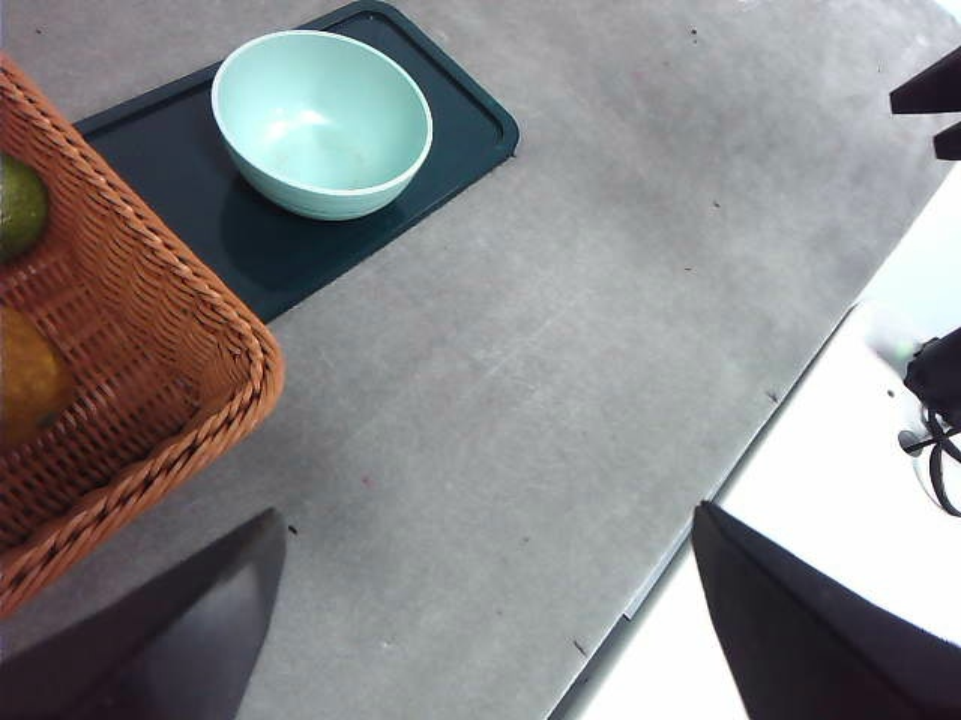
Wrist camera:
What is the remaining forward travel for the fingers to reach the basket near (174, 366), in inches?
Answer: Around 8.5in to go.
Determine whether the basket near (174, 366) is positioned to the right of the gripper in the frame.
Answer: No
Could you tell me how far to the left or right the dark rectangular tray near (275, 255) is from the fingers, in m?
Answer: I'd say 0.128m left.
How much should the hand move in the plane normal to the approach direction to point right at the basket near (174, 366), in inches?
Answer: Go 6.3in left and 2.1in down.
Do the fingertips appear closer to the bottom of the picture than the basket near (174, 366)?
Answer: Yes.
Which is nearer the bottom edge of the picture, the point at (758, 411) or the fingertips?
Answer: The fingertips are nearer the bottom of the picture than the point at (758, 411).
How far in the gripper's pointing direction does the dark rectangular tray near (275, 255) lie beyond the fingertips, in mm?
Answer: Close to 291mm.
